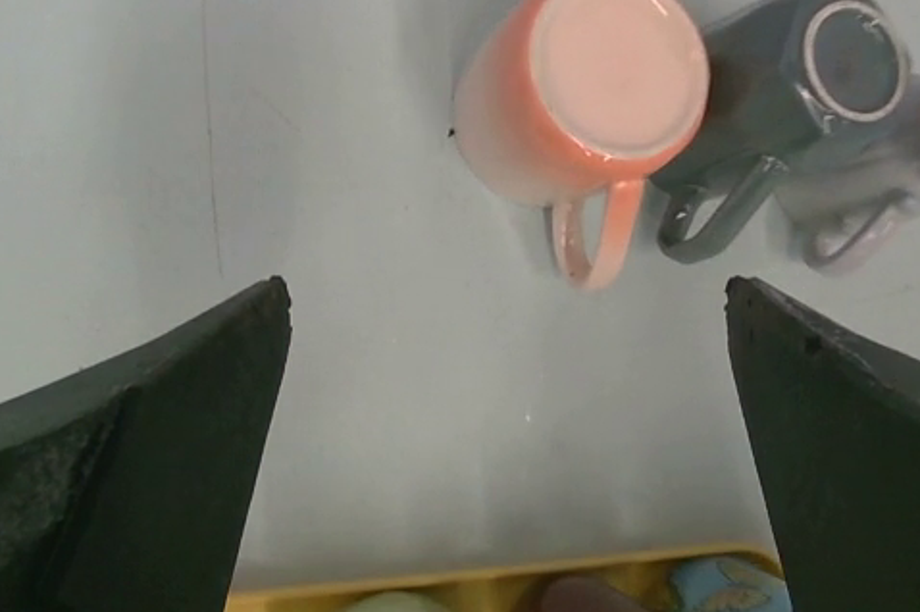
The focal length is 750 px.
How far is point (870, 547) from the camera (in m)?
0.089
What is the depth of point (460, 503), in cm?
32.8
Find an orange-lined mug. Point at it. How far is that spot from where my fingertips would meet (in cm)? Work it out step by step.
Where the fingertips would meet: at (505, 291), depth ≈ 14.9 cm
Orange-lined mug: at (582, 95), depth ≈ 27.1 cm
Forward = object depth − fingertip depth = 27.1 − 14.9 = 12.2 cm
Right of the fingertips ≈ 2.6 cm
Down from the fingertips ≈ -5.6 cm
Straight-line distance = √(forward² + right² + down²) = √(12.2² + 2.6² + (-5.6)²) = 13.7 cm
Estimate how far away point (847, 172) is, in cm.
35.6
